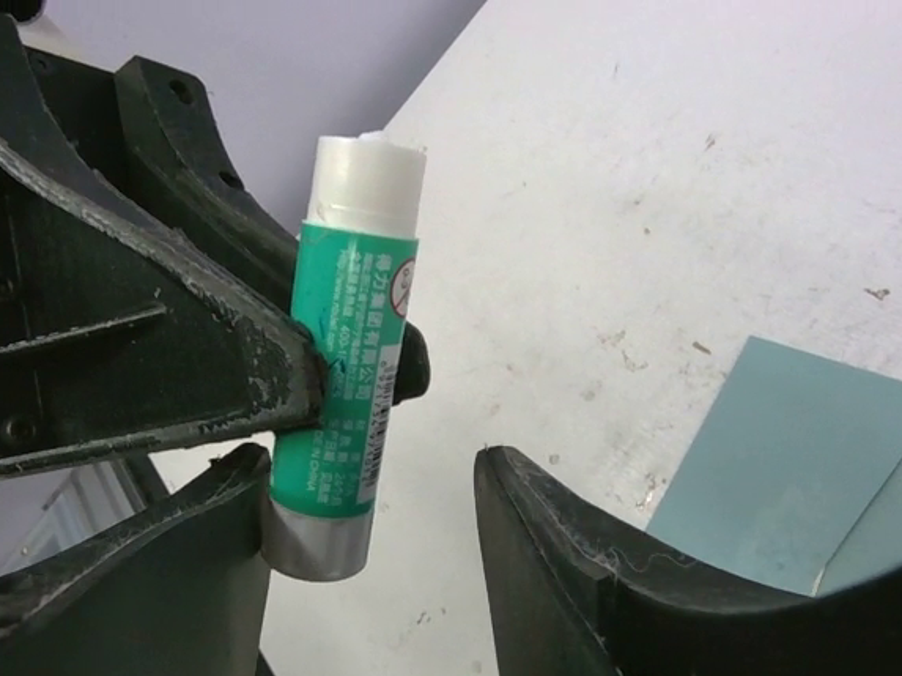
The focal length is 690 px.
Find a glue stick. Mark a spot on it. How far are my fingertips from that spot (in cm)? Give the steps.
Where the fingertips would meet: at (374, 461), depth ~ 14.9 cm
Glue stick: at (358, 232), depth ~ 10.5 cm
Forward = object depth - fingertip depth = 10.5 - 14.9 = -4.4 cm
Right of the fingertips ~ -0.2 cm
Down from the fingertips ~ -4.0 cm
Distance = sqrt(forward**2 + right**2 + down**2) = sqrt((-4.4)**2 + (-0.2)**2 + (-4.0)**2) = 5.9 cm
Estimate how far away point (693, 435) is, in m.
0.389
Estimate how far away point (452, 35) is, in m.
0.701
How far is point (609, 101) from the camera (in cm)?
52.5
